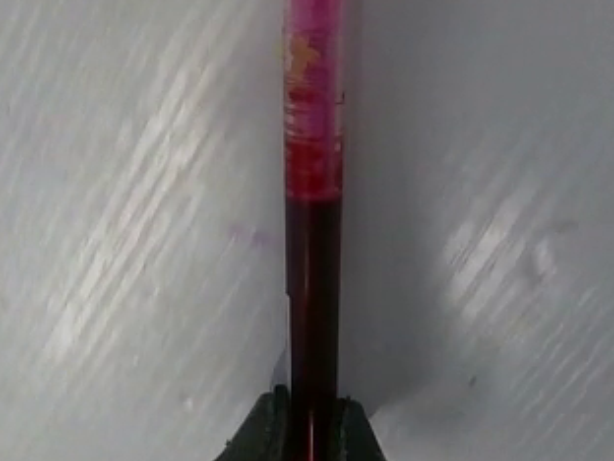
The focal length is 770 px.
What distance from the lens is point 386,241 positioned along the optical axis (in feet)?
0.449

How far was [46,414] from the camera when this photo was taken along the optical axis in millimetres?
153

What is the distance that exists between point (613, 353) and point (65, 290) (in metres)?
0.103

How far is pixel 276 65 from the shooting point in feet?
0.421

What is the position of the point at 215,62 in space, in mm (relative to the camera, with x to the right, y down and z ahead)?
(-15, -27, 129)

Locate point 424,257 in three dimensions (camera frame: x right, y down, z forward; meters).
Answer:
(0.021, 0.005, 0.137)

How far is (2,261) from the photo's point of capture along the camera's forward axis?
0.467 ft

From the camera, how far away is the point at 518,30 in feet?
0.408

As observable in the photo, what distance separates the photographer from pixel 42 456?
0.512 ft

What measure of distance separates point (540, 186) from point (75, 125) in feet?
0.260

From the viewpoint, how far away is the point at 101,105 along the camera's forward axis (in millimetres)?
132

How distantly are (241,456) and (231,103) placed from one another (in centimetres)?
5.8

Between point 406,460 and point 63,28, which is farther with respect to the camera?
point 406,460

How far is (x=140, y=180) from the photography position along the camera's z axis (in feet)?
0.446

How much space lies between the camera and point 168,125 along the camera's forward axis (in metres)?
0.133

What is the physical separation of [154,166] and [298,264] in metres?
0.030

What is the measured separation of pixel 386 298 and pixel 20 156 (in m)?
0.068

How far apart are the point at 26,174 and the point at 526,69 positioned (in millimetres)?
86

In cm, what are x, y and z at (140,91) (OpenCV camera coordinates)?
(-2.7, -2.2, 13.1)
